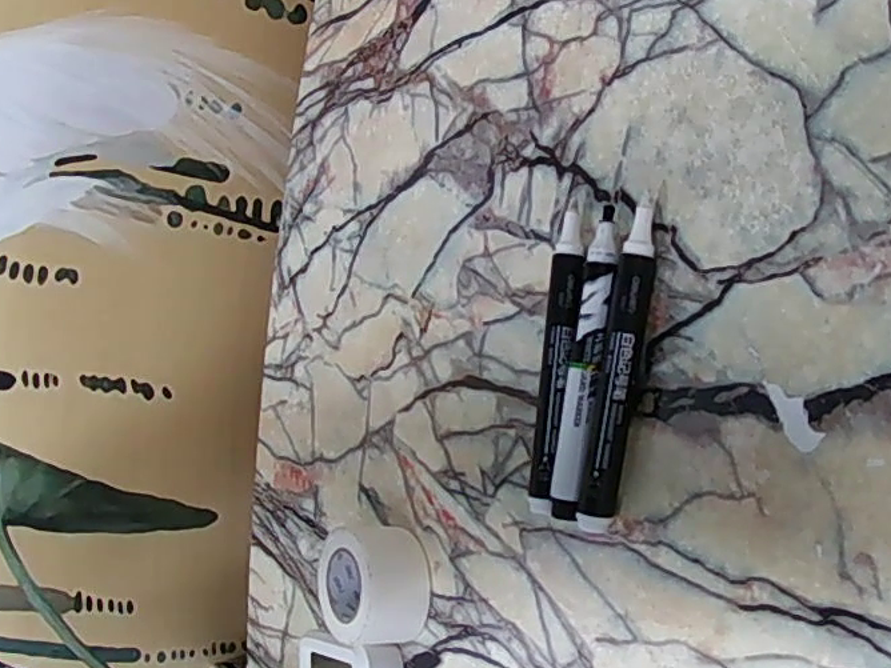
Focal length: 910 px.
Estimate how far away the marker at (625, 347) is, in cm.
36.2
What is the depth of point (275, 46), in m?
0.786
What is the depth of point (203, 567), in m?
0.699
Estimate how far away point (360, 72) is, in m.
0.622
